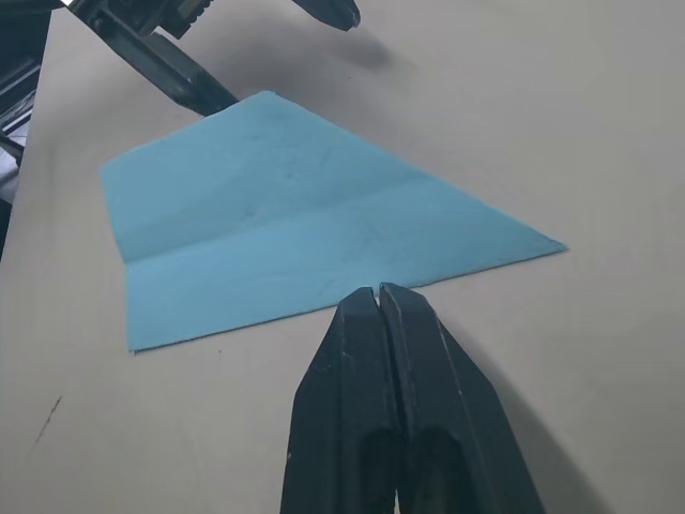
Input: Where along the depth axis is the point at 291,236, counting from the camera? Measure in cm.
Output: About 13.7 centimeters
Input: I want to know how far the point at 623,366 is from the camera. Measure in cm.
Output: About 9.5 centimeters
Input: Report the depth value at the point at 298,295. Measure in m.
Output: About 0.125 meters
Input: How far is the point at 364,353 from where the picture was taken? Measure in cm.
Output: About 6.8 centimeters
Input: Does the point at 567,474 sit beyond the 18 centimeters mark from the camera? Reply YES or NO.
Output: NO
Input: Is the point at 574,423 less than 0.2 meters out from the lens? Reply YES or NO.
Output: YES
